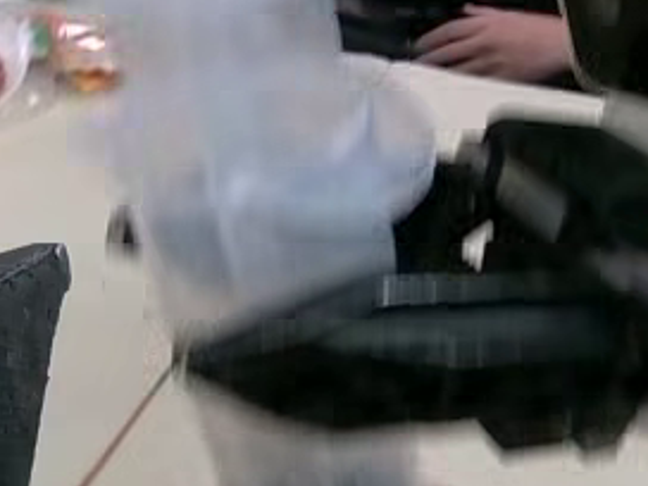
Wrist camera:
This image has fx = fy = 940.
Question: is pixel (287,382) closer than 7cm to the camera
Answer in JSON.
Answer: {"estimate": false}

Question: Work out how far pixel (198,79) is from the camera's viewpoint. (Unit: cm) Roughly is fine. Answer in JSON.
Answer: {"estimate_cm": 13}

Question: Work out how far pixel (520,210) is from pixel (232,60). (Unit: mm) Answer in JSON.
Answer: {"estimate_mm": 73}

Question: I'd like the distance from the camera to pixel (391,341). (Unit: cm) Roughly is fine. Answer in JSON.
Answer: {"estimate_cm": 13}

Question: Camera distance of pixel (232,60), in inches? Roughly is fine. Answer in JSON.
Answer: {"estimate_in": 5}

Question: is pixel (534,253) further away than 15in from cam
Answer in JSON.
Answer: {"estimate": false}

